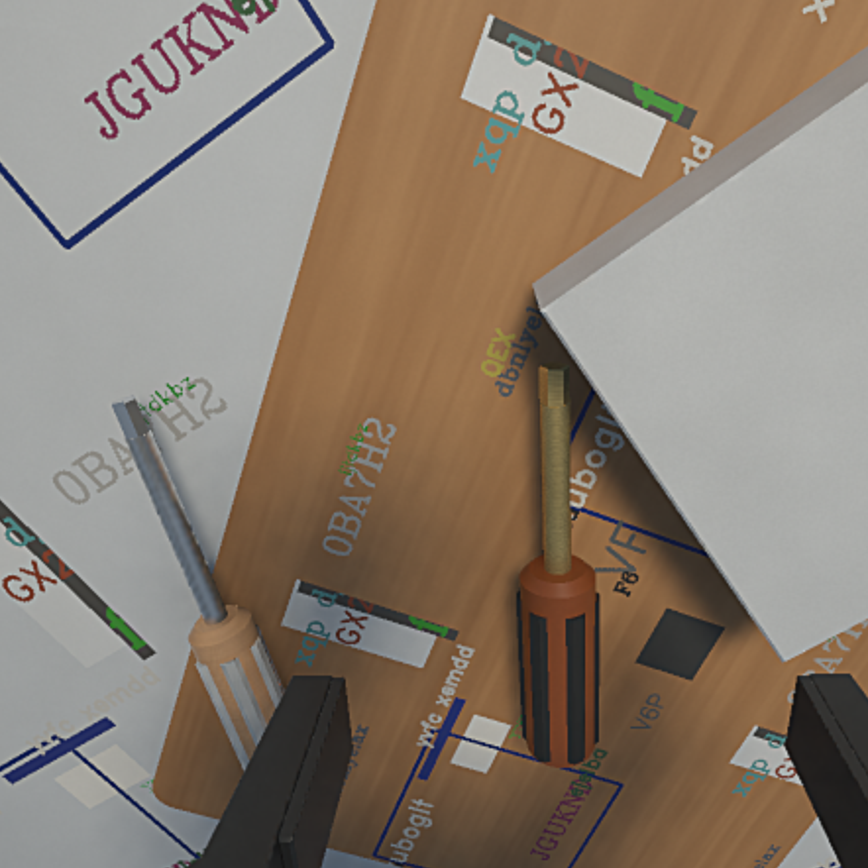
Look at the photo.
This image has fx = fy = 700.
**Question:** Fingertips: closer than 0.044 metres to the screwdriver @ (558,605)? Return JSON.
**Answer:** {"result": false}

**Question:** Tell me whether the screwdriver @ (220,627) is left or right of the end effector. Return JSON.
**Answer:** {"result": "left"}

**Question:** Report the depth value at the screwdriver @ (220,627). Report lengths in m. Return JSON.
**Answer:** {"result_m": 0.208}

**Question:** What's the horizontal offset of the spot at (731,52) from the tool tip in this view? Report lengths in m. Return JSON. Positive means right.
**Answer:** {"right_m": 0.041}

